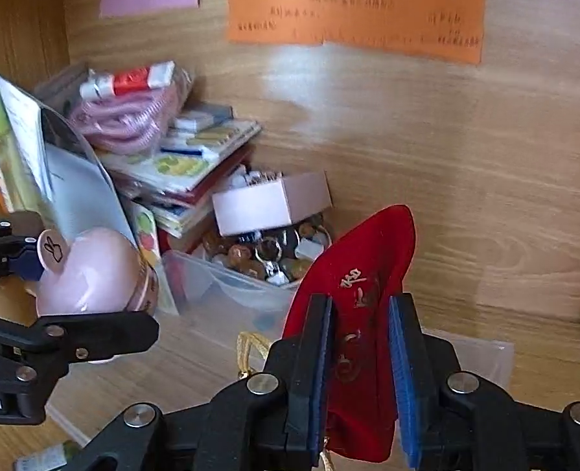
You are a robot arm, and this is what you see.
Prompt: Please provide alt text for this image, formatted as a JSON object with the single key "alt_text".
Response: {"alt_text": "A black gripper grasping a cloth item over a transparent bin, with books and small objects behind it"}

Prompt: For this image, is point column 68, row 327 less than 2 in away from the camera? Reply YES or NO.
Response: NO

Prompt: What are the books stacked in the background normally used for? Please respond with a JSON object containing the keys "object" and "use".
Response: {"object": "books", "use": "reading"}

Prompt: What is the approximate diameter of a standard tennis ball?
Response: Approximately 6.7 centimetres.

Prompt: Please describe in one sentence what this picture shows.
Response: A black robotic gripper holds a fabric item above a clear plastic bin, with a stack of books and assorted small objects against a wooden background.

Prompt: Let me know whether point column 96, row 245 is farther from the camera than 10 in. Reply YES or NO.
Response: NO

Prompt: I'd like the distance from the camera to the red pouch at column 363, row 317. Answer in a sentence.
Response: I'd say 4.3 in.

